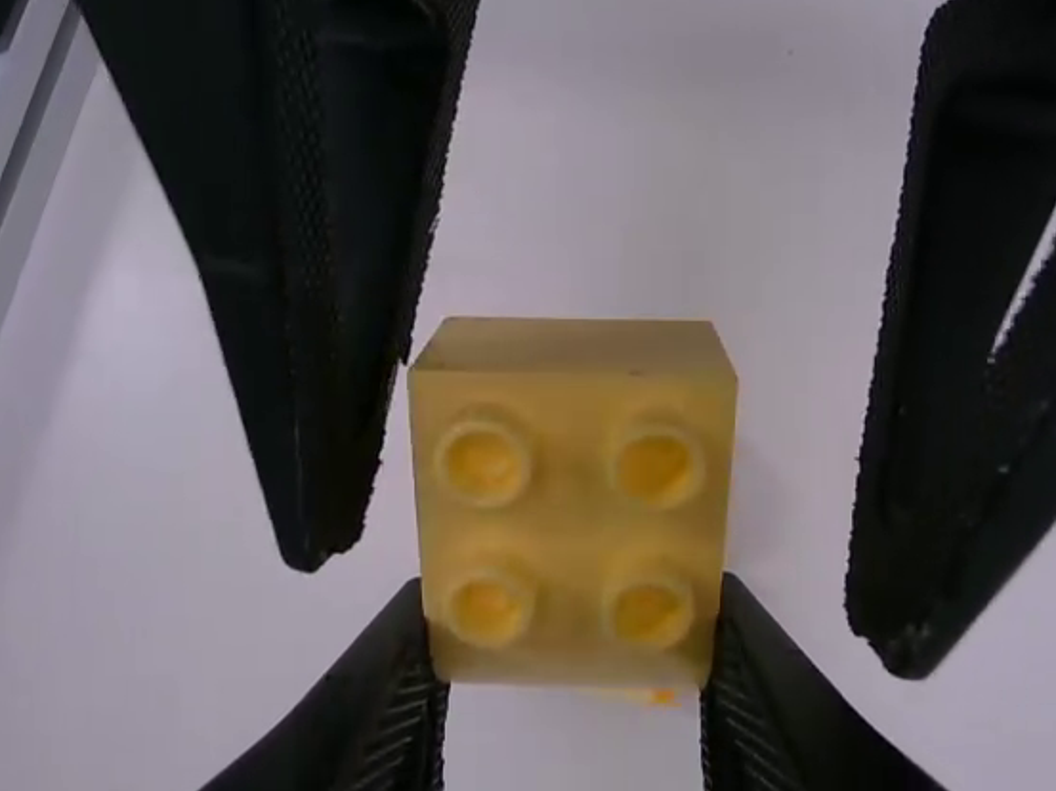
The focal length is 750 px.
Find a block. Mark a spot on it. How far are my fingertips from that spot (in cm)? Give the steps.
Where the fingertips would meet: at (574, 619), depth ≈ 9.5 cm
Block: at (573, 440), depth ≈ 6.9 cm
Ahead = object depth − fingertip depth = 6.9 − 9.5 = -2.6 cm
Right of the fingertips ≈ 0.0 cm
Down from the fingertips ≈ -2.6 cm
Total distance = √(ahead² + right² + down²) = √((-2.6)² + 0.0² + (-2.6)²) = 3.7 cm
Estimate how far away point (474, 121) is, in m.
0.303
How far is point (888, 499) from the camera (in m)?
0.076
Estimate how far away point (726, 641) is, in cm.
7.5
